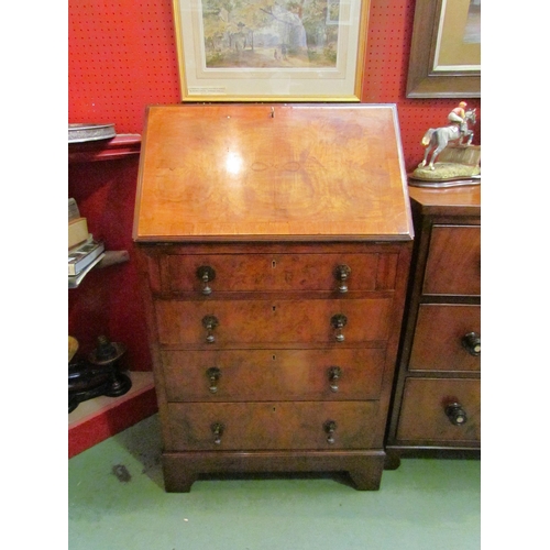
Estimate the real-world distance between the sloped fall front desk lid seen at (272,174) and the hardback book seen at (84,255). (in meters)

0.564 m

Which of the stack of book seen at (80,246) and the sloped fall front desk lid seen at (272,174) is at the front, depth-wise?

the sloped fall front desk lid

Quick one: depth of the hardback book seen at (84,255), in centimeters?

121.7 cm

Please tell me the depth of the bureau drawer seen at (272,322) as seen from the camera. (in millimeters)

1045 mm

